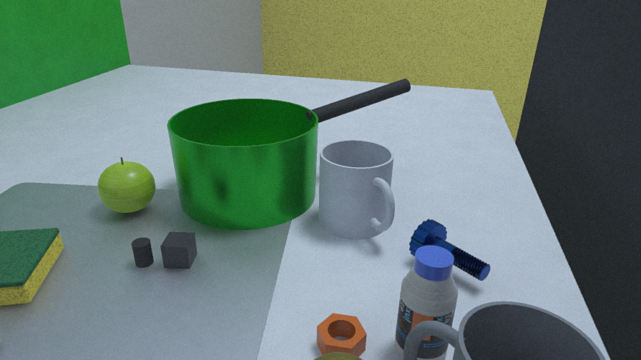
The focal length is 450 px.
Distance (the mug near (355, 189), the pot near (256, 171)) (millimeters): 120
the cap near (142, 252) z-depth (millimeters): 492
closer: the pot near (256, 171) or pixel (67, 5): pot near (256, 171)
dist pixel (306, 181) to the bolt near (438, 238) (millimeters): 187
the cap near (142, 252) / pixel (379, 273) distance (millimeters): 261
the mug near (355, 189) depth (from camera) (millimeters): 530
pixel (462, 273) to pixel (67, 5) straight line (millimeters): 1176
